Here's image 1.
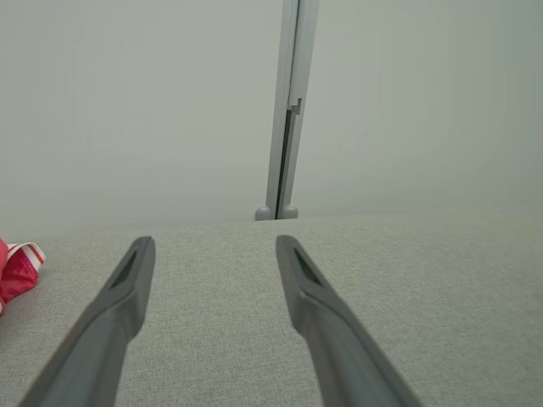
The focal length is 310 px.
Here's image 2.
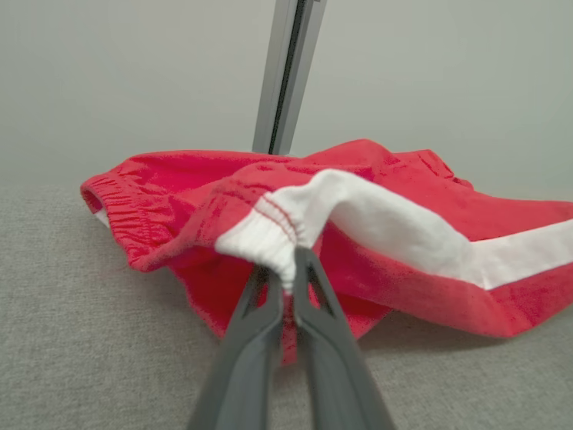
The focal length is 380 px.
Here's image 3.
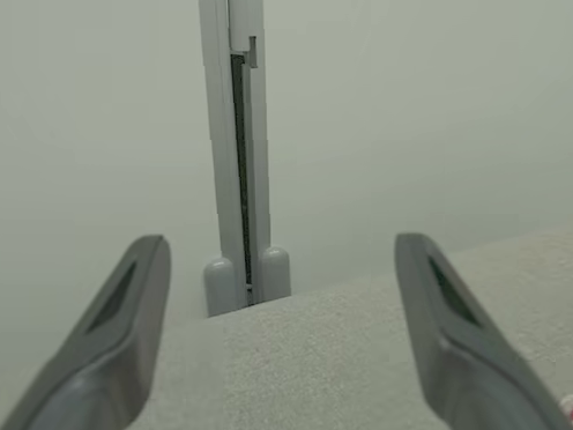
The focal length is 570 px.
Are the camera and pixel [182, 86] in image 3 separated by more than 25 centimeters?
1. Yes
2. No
1
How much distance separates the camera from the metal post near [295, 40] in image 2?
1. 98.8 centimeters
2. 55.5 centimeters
2
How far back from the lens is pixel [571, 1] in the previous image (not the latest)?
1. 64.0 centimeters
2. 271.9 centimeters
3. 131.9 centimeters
1
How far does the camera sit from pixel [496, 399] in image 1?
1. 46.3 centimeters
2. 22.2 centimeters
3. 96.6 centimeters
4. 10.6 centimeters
2
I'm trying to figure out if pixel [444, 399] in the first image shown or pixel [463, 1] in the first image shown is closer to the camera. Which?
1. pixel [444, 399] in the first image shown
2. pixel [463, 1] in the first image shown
1
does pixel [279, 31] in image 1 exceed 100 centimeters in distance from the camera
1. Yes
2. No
2
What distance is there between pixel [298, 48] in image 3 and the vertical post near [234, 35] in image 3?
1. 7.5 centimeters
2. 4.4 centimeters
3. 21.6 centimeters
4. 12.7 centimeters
1
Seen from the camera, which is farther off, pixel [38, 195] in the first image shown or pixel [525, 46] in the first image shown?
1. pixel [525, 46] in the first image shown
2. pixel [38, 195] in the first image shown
1
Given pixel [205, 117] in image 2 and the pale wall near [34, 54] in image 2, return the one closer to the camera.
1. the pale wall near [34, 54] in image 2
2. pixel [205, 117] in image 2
1
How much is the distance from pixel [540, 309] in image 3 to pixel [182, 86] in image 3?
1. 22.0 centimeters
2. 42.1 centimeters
2
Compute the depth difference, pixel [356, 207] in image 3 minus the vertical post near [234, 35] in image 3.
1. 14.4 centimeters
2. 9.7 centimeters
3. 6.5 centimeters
1
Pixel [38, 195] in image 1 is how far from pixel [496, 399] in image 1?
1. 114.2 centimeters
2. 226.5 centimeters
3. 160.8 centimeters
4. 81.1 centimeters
4
